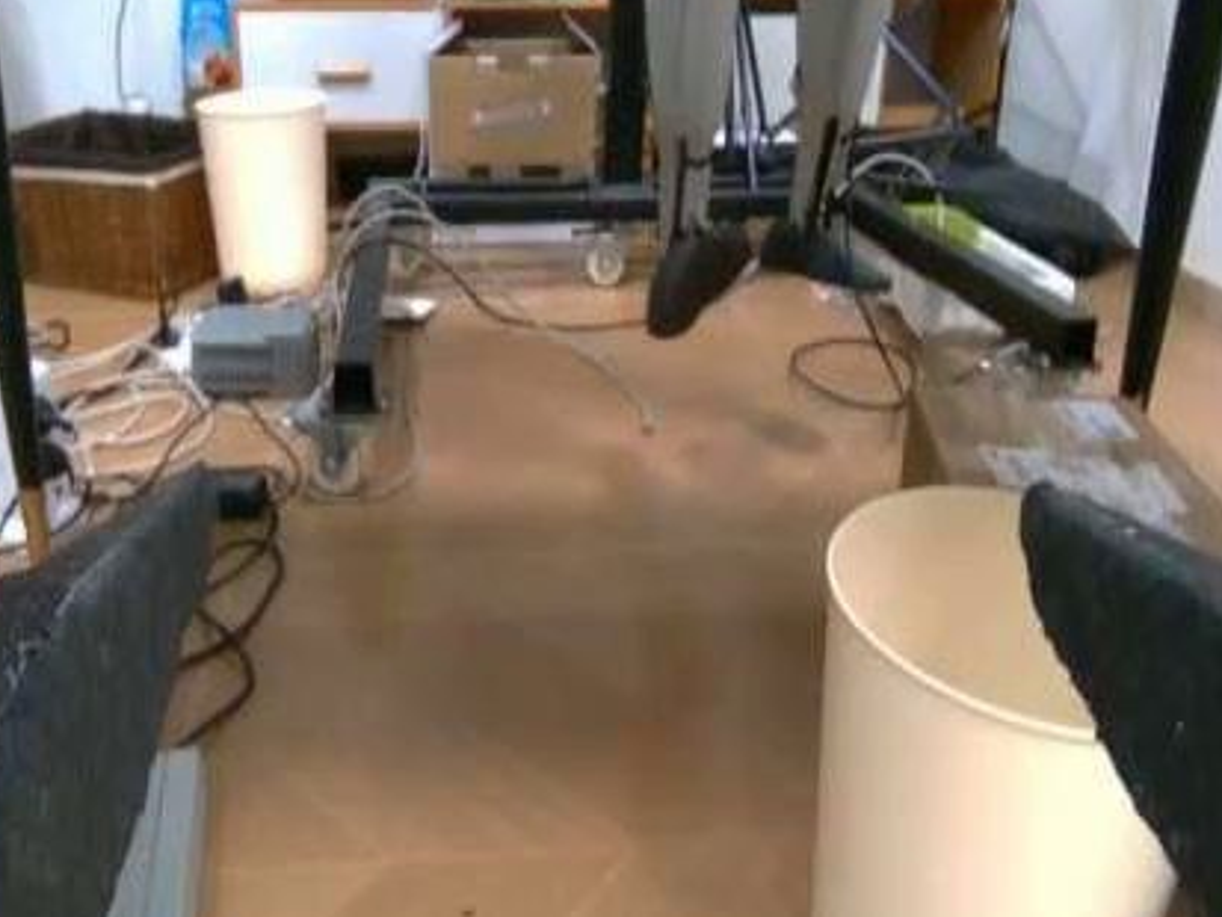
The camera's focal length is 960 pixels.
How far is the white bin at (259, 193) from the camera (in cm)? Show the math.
Physical size: about 20.6 cm
Edge pixels: (210, 194), (322, 192)
Size in pixels = sqrt((322 - 210)^2 + (194 - 192)^2) = 112 px
Distance = focal length * physical size / size in pixels = 960 * 20.6 / 112 = 176.6 cm
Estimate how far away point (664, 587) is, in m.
1.064
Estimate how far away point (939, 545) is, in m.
0.653
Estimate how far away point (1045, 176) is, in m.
2.125
